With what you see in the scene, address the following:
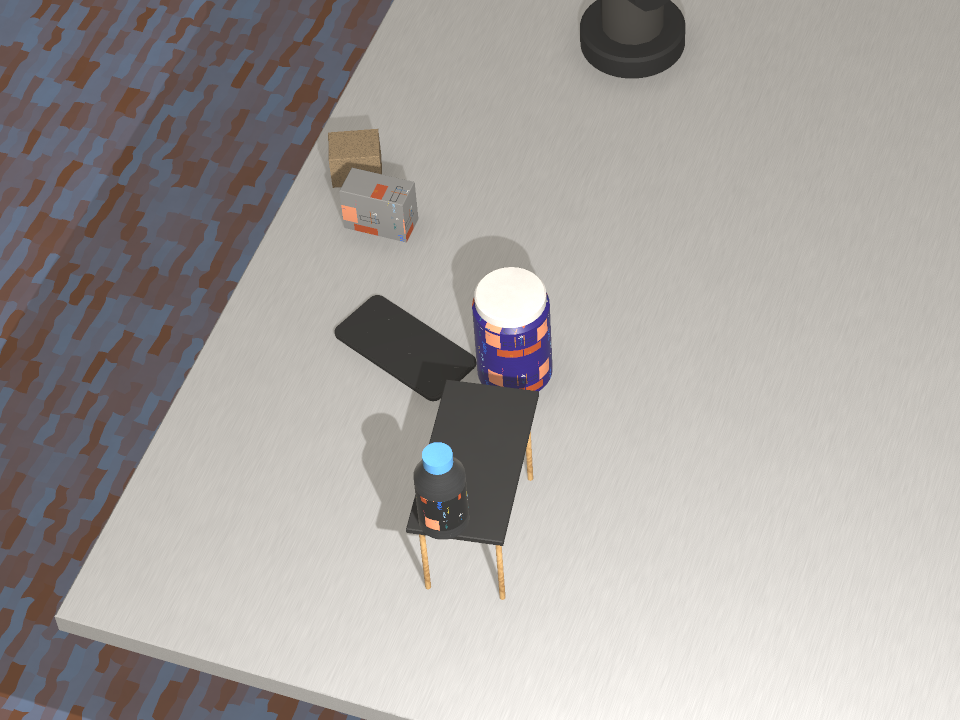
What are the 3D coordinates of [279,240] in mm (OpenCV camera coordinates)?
(-237, -141, 2923)

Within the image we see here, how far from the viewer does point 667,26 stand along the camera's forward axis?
3.069m

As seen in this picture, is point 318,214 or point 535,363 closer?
point 535,363

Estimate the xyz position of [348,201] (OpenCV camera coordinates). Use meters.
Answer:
(-0.154, -0.185, 2.889)

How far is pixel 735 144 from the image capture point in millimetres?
2984

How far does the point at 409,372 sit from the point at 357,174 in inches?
10.54

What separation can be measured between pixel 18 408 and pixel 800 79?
4.252 ft

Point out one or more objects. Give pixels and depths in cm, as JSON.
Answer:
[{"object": "phone", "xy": [404, 347], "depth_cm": 279.9}, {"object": "bottle", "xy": [441, 493], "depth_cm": 242.0}]

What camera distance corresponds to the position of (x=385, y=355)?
279.3 cm

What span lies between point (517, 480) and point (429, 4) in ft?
2.866

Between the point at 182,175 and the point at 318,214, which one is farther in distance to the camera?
the point at 182,175

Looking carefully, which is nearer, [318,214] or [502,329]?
[502,329]

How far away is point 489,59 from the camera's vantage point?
3.098 meters

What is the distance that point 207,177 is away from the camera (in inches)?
154.26

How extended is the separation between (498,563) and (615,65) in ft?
2.566

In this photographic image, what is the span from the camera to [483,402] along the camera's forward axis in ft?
8.487

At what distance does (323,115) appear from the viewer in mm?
3993

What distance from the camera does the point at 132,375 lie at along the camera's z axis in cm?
366.9
